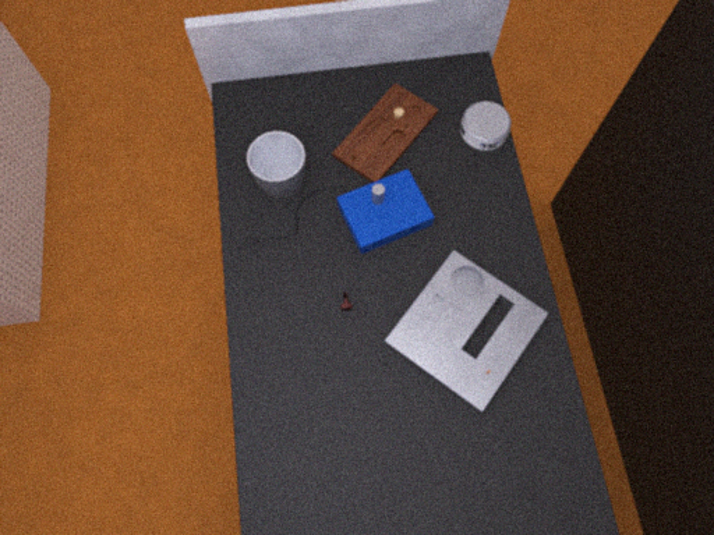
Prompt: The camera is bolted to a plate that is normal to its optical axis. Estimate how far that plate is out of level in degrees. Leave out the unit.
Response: 21

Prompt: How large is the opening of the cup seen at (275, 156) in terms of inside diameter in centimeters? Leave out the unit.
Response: 8.8

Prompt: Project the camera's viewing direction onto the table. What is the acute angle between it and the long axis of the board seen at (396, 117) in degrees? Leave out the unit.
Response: 37

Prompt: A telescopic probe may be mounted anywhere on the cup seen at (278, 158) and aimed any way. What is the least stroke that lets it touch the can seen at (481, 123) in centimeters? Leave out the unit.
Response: 28.8

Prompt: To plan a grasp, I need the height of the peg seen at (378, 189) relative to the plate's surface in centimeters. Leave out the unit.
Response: 3.7

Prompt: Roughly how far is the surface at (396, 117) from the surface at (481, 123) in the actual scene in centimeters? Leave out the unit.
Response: 15.1

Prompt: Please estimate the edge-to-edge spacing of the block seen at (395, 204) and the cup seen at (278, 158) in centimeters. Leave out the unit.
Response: 6.6

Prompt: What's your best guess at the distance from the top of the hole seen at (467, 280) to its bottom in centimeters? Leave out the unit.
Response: 1.7

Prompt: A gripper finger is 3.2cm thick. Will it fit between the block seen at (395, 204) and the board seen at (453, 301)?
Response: Yes.

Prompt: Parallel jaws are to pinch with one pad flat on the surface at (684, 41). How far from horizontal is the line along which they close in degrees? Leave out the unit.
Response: 0

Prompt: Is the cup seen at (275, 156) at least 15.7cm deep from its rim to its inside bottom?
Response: No.

